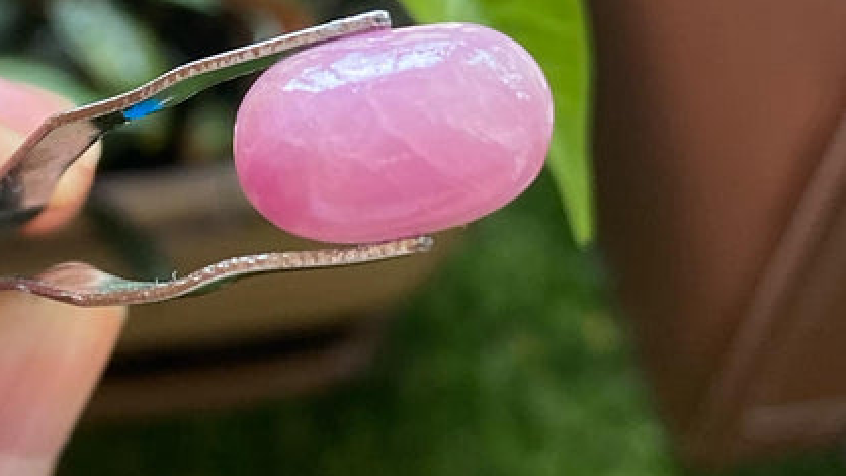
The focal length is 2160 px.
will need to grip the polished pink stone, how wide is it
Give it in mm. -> The real width of the polished pink stone is roughly 12 mm.
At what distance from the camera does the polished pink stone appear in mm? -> The estimated depth of the polished pink stone from the camera is 126 mm.
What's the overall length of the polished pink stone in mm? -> The physical length of the polished pink stone comes to roughly 19 mm.
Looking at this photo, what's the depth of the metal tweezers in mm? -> The distance between the camera and the metal tweezers comes out to 137 mm.
